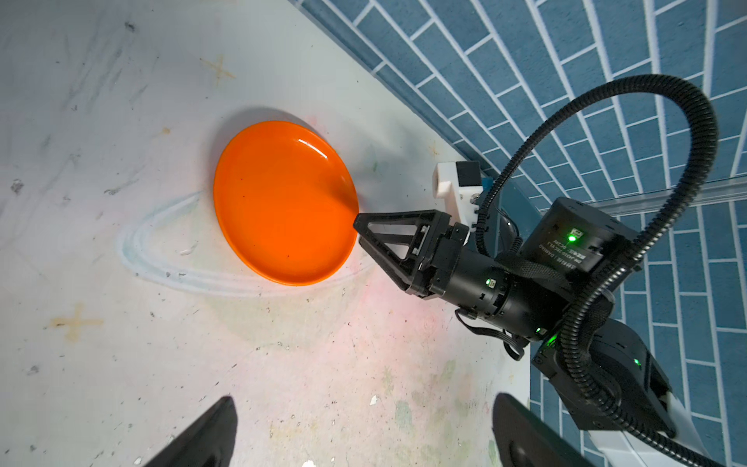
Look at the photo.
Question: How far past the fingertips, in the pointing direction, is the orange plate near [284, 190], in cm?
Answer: 20.3 cm.

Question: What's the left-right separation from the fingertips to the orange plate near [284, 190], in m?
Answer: 0.083 m left.

